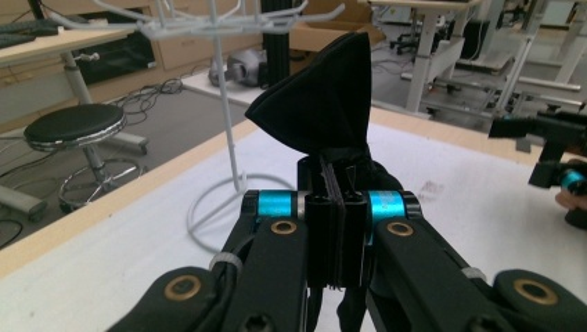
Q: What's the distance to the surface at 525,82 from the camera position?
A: about 252.7 centimetres
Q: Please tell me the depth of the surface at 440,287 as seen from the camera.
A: about 5.4 centimetres
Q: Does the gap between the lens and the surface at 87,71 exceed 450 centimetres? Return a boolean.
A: false
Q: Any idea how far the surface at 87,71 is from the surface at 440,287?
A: about 263.8 centimetres
